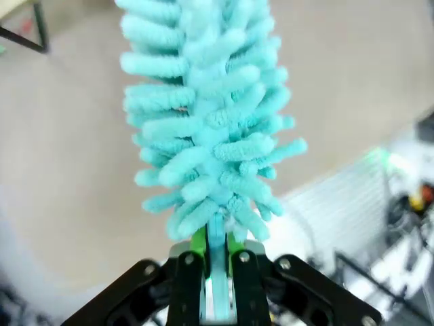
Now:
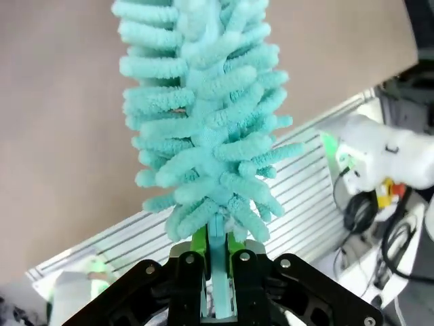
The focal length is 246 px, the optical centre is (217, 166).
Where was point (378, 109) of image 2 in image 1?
[412, 129]
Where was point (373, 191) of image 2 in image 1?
[407, 193]
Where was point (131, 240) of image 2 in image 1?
hidden
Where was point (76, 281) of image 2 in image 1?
hidden
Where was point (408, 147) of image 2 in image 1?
out of view
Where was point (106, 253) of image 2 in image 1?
hidden
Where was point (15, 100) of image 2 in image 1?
hidden
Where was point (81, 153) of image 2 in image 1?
hidden
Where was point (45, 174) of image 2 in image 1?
hidden
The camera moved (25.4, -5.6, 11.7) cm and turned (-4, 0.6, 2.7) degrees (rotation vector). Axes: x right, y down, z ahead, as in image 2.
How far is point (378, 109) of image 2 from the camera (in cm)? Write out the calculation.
Same point in image 1: (412, 129)
Lens distortion: too large to triangulate
Depth by eye ≈ 58.8 cm
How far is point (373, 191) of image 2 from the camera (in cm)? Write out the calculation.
Same point in image 1: (407, 193)
Lens distortion: too large to triangulate
Depth by eye ≈ 63.5 cm
